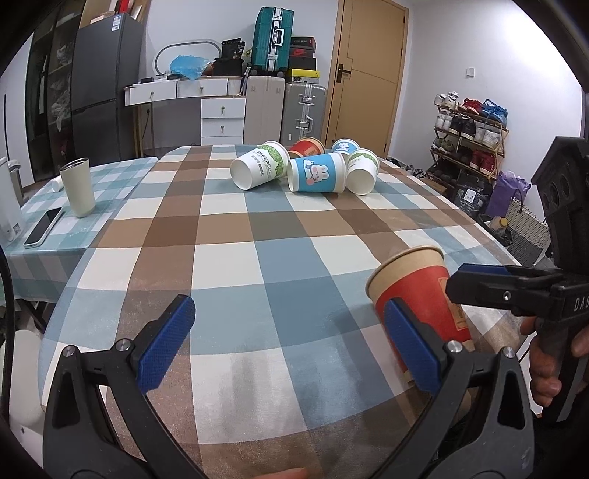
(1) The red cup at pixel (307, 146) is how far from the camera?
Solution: 43 cm.
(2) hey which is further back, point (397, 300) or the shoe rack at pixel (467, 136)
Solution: The shoe rack at pixel (467, 136).
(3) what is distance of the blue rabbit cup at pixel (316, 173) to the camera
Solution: 34 cm.
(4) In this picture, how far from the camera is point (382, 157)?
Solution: 264 cm.
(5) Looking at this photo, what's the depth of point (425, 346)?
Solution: 7 cm.
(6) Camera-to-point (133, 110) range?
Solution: 146 cm.
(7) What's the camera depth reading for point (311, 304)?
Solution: 19 cm.
